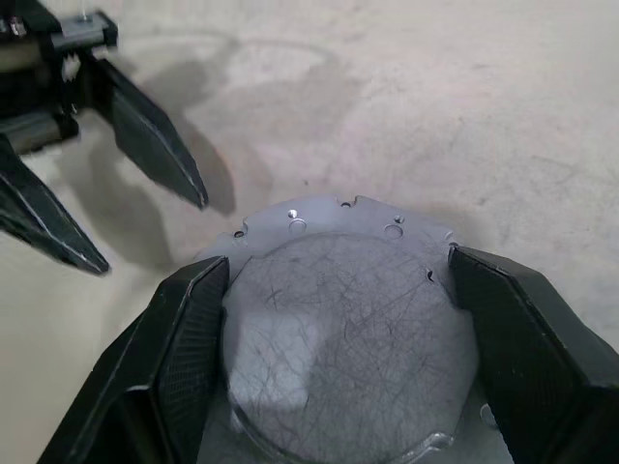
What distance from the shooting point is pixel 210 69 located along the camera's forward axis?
225mm

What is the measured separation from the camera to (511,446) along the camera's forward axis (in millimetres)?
68

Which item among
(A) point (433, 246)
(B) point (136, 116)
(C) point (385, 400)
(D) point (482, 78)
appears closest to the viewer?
(C) point (385, 400)

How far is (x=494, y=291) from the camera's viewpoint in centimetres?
7.7

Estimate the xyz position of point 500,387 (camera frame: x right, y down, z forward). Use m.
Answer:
(0.038, 0.030, 0.073)

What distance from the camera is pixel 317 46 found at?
224mm

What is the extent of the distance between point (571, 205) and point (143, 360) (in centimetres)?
16.3

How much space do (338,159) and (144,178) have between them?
9.3cm

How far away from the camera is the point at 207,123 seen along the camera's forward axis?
0.201m

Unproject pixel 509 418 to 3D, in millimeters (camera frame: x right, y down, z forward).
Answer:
(38, 34, 70)

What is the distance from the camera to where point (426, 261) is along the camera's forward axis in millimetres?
102

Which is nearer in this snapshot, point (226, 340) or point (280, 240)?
point (226, 340)

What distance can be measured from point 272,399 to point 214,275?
30 millimetres

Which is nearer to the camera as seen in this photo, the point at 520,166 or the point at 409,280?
the point at 409,280

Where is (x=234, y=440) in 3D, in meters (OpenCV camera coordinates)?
(-0.014, 0.042, 0.076)

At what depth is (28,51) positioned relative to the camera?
133 mm

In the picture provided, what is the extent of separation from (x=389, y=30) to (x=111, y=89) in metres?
0.160

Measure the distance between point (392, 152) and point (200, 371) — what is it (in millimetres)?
136

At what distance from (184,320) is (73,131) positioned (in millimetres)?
138

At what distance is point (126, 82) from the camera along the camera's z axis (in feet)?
0.495

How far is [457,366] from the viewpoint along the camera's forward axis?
0.261ft

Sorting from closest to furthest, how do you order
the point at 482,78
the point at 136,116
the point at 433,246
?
the point at 433,246
the point at 136,116
the point at 482,78
